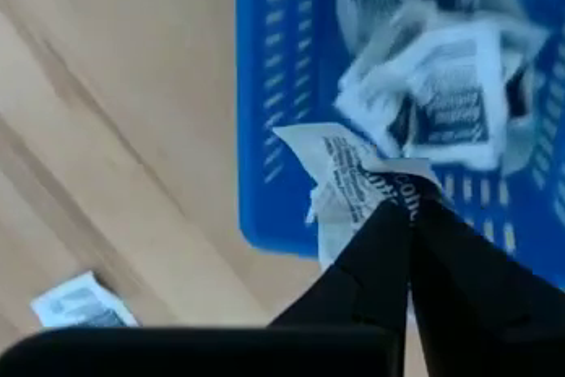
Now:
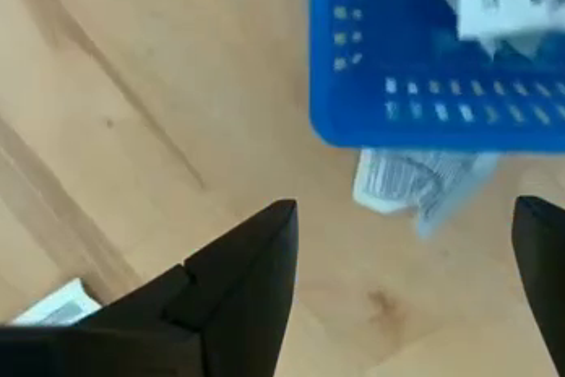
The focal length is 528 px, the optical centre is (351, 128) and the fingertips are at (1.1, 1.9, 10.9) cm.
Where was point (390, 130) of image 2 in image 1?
[305, 239]
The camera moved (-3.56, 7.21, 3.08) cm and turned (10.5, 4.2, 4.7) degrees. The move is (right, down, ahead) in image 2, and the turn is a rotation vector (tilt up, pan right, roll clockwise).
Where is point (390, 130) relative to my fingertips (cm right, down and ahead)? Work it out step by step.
In image 1: (305, 239)
Lens distortion: small
With the camera's turn undone = (305, 239) rotated by (-10.5, -4.2, -4.7) degrees = (276, 352)
Parallax in y = 352 − 130 = 222 px
Pixels from centre = 352 − 128 = 224 px
Depth = (focal length × move down − pixels from centre × move ahead) / parallax = (528 × 7.21 − 224 × 3.08) / 222 = (3806.88 − 689.92) / 222 = 3116.96 / 222 = 14.0 cm
Right of the camera = (x − centre x) × depth / focal length = (390 − 351) × 14.0 / 528 = 1.0 cm
Down from the camera = (y − centre y) × depth / focal length = (130 − 128) × 14.0 / 528 = 0.1 cm
Offset = (right, down, depth) − fingertips = (1.0, 0.1, 14.0) − (1.1, 1.9, 10.9) = (-0.1, -1.8, 3.1) cm
Between the fingers? no
